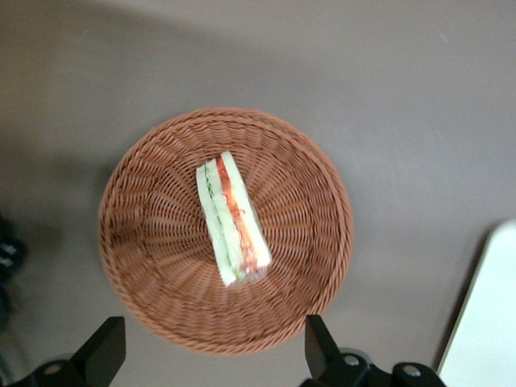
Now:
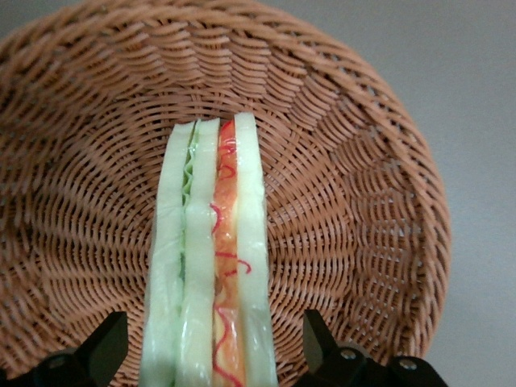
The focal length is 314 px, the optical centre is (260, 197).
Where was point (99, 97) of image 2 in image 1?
[158, 168]
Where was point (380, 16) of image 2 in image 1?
[275, 80]
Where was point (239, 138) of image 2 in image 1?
[226, 163]
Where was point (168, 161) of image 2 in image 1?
[199, 185]
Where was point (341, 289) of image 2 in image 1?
[308, 221]
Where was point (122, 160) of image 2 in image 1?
[178, 193]
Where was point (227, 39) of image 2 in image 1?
[206, 125]
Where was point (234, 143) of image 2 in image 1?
[224, 166]
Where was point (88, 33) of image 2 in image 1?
[151, 144]
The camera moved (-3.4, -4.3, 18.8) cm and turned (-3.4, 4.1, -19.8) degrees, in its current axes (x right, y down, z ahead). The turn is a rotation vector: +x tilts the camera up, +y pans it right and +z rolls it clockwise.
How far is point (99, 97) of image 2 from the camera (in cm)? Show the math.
Same point in image 1: (158, 168)
Lens distortion: small
With the camera's turn undone = (158, 168) rotated by (3.4, -4.1, 19.8) degrees = (152, 110)
Disparity in x = 152 - 99 = 53 px
Pixels from centre = 152 - 260 = -108 px
Depth = (focal length * move right - pixels from centre * move ahead) / disparity = (314 * (-3.4) - (-108) * 18.8) / 53 = (-1067.6 - (-2030.4)) / 53 = 962.8 / 53 = 18.2 cm
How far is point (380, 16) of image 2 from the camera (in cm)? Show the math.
Same point in image 1: (275, 80)
Lens distortion: small
With the camera's turn undone = (275, 80) rotated by (3.4, -4.1, 19.8) degrees = (296, 68)
Disparity in x = 296 - 380 = -84 px
Pixels from centre = 296 - 260 = 36 px
Depth = (focal length * move right - pixels from centre * move ahead) / disparity = (314 * (-3.4) - 36 * 18.8) / (-84) = (-1067.6 - 676.8) / (-84) = -1744.4 / (-84) = 20.8 cm
